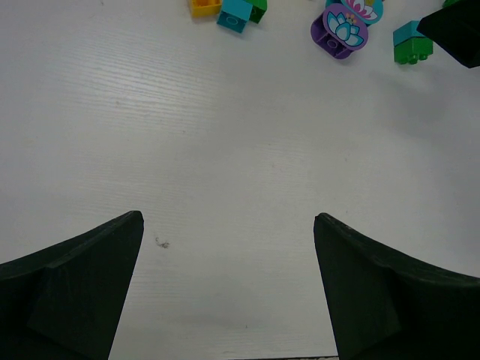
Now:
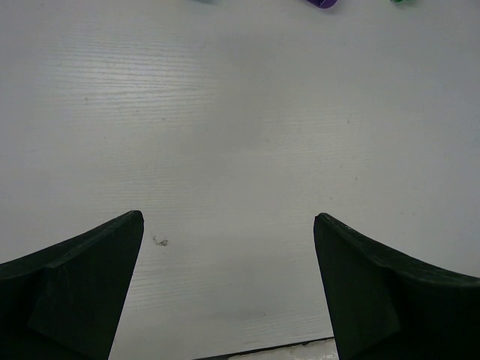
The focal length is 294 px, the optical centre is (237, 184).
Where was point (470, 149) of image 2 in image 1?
[448, 201]
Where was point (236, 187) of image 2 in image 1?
[239, 203]
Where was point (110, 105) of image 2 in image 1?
[138, 111]
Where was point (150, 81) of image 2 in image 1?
[177, 96]
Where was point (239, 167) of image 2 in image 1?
[244, 186]
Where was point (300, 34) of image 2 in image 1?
[315, 77]
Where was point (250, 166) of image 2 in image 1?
[254, 187]
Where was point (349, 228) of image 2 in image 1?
on the gripper
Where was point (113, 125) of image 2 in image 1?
[137, 130]
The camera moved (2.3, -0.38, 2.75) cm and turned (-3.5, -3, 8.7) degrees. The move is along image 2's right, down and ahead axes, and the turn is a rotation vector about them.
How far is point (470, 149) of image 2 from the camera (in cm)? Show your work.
Match in image 1: (448, 201)
Lens distortion: small
Without the rotation = (448, 201) rotated by (3.5, 3, -8.7) degrees = (471, 149)
Shift in x = 471 - 470 = 1 px, too small to triangulate
Depth ≈ 37.1 cm
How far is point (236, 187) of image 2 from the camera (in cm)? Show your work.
Match in image 1: (239, 203)
Lens distortion: small
Without the rotation = (239, 203) rotated by (3.5, 3, -8.7) degrees = (256, 183)
Shift in x = 256 - 236 = 20 px
Pixels from centre = 256 - 237 = 19 px
Depth = (focal length × move right - pixels from centre × move ahead) / shift = (294 × 2.3 - 19 × 2.75) / 20 = (676.2 - 52.25) / 20 = 623.95 / 20 = 31.2 cm
